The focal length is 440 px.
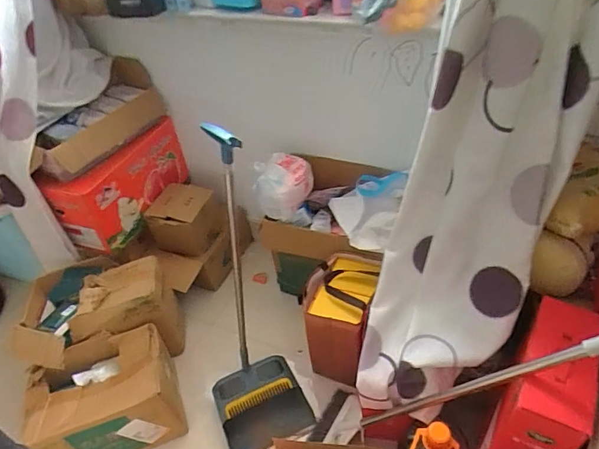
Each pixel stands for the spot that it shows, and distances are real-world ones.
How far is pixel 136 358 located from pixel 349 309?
1.933 feet

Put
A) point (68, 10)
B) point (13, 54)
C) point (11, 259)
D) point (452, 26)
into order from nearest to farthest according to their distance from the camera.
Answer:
point (452, 26)
point (13, 54)
point (68, 10)
point (11, 259)

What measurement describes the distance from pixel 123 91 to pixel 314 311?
37.83 inches

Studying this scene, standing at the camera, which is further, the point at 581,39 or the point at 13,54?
the point at 13,54

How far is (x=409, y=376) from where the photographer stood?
91.3cm

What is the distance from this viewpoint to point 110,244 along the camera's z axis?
1.31 meters

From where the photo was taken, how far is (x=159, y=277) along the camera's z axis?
1.26 m

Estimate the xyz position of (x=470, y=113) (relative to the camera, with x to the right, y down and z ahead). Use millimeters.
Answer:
(293, -188, 758)

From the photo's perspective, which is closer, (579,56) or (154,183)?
(579,56)

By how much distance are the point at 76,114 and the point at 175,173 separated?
0.34 m

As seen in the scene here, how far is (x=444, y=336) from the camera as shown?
3.016ft

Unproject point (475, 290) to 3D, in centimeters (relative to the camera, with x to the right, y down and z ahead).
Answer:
(36.9, 14.0, 90.6)

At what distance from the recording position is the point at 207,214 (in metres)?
1.41

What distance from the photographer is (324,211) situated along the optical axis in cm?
127.7

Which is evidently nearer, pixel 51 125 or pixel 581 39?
pixel 581 39

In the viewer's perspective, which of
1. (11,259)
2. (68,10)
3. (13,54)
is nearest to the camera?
(13,54)

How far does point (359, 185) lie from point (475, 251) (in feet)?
1.40

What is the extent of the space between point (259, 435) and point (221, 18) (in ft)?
3.56

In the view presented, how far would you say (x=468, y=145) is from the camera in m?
0.79

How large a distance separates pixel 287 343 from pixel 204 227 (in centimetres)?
45.0

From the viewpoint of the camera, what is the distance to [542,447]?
721mm

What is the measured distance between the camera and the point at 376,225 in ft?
3.71

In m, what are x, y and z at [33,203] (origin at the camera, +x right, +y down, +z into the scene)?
(-0.770, -0.058, 1.290)
